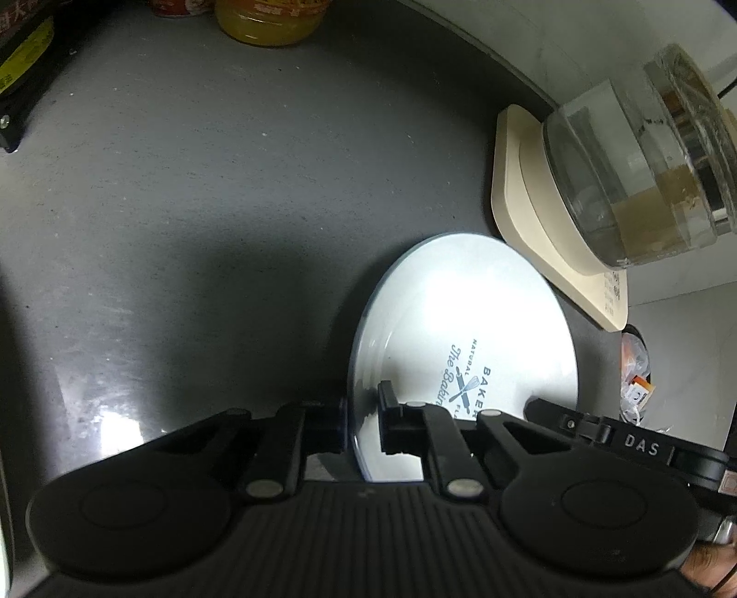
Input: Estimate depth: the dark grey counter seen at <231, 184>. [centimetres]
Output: The depth is 15.7 centimetres.
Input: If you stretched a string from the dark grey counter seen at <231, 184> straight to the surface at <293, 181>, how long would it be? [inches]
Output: Estimated: 1.3 inches.
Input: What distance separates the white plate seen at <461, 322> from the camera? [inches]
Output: 7.5 inches from the camera.
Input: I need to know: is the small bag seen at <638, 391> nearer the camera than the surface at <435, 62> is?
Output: No
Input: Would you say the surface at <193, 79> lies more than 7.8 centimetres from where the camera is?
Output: Yes
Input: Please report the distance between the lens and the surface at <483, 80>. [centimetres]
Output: Roughly 24.9 centimetres.
